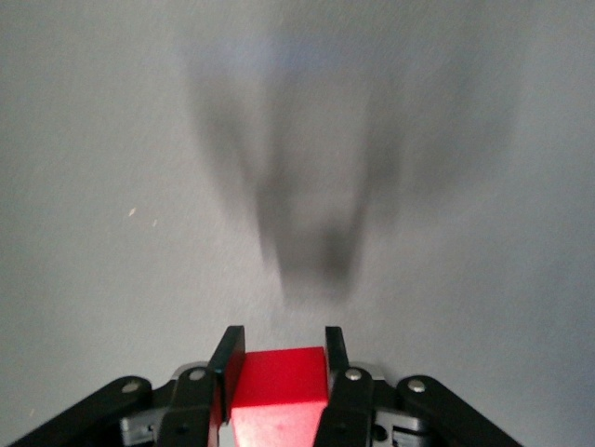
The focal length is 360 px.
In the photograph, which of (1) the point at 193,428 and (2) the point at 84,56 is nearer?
(1) the point at 193,428

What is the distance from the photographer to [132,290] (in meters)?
0.201

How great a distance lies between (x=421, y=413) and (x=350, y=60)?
13.0 centimetres

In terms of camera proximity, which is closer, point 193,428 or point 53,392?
point 193,428

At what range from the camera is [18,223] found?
18.5 cm

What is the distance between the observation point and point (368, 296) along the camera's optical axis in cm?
19.8

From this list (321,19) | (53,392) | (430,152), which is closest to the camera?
(321,19)

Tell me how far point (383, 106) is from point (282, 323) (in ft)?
0.425

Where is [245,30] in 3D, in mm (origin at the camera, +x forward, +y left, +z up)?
(145, 22, 79)

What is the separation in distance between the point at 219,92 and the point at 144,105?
0.035 m

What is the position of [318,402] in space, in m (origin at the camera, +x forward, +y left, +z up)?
(0.122, -0.006, -0.061)

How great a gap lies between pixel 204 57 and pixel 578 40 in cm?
15.1

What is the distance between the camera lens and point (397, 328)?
0.207 metres

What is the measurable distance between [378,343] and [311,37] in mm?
166

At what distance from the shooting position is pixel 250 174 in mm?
170

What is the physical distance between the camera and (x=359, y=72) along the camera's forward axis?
15.0 cm

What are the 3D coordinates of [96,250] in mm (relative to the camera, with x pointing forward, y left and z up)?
(190, 109, -13)

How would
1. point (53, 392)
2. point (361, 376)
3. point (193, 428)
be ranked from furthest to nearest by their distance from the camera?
point (53, 392) > point (361, 376) > point (193, 428)

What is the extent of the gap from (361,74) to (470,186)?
7.3cm

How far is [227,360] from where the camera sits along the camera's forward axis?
5.07 inches

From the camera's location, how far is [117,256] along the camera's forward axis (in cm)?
19.2

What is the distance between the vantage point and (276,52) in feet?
0.485

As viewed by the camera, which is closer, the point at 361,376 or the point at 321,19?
the point at 361,376
